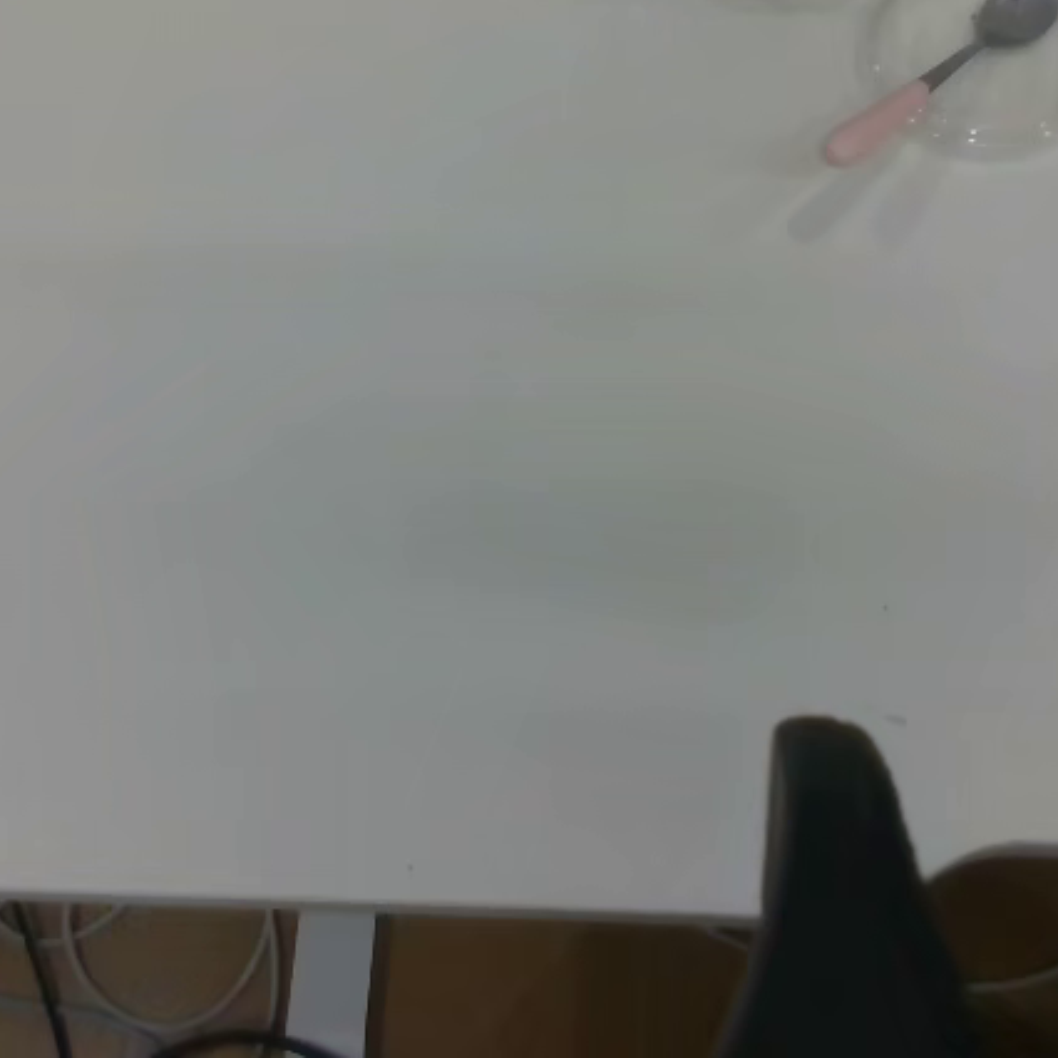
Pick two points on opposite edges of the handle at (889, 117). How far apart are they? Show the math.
Actual size ≈ 4.7 cm
Endpoints: (828, 158), (929, 91)
Size in pixels = √((929 − 828)² + (158 − 91)²) = 121 px
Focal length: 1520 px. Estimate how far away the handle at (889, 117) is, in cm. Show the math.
Depth = focal length × actual size ÷ size in pixels = 1520 × 4.7 ÷ 121 = 59.0 cm
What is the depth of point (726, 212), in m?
0.549
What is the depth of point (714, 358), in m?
0.523
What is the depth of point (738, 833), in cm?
45.5
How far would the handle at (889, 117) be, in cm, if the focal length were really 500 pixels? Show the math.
Depth = focal length × actual size ÷ size in pixels = 500 × 4.7 ÷ 121 = 19.4 cm
